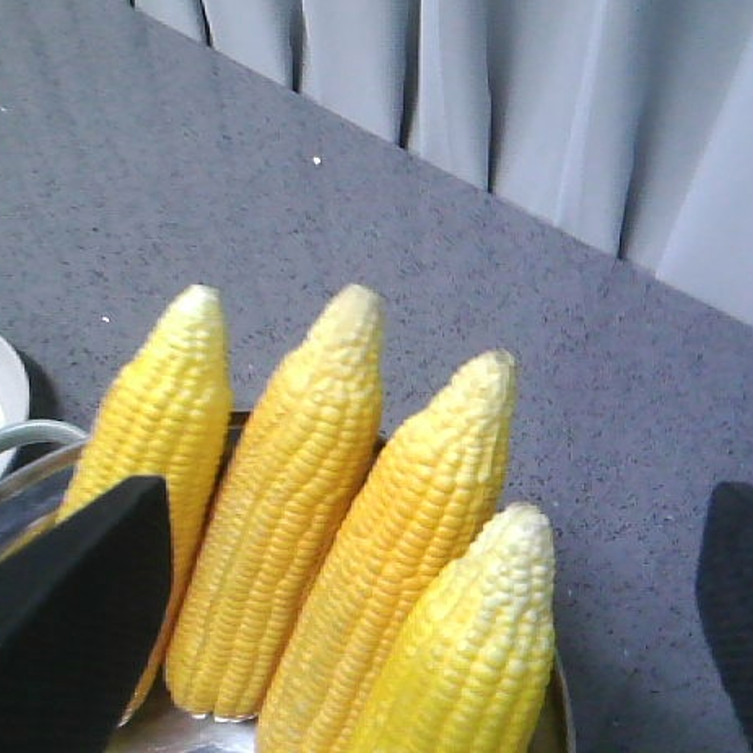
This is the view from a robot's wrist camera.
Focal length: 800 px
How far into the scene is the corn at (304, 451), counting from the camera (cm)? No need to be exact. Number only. 26
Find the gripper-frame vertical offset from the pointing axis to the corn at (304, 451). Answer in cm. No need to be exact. down 6
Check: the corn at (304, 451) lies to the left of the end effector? Yes
